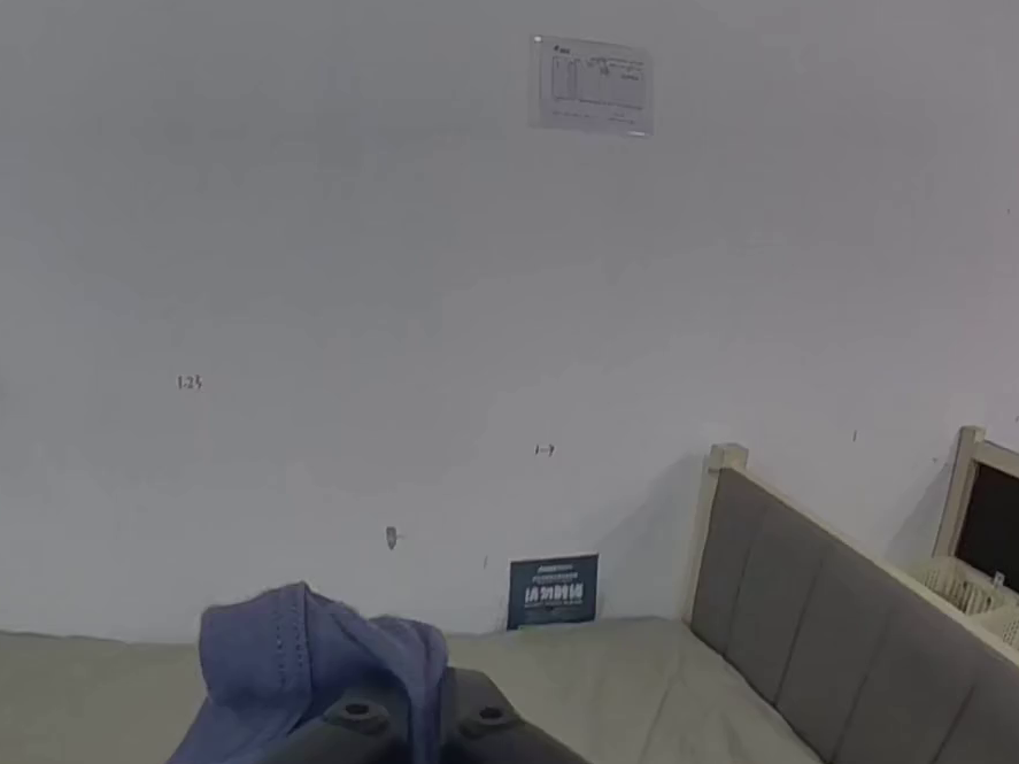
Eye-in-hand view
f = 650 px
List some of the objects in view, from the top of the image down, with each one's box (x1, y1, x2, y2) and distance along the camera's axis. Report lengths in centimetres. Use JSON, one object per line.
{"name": "white paper notice", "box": [533, 36, 653, 137], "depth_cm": 101.5}
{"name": "white plastic basket", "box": [914, 555, 1019, 618], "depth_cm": 130.3}
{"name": "dark blue sign card", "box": [508, 555, 599, 630], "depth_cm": 120.7}

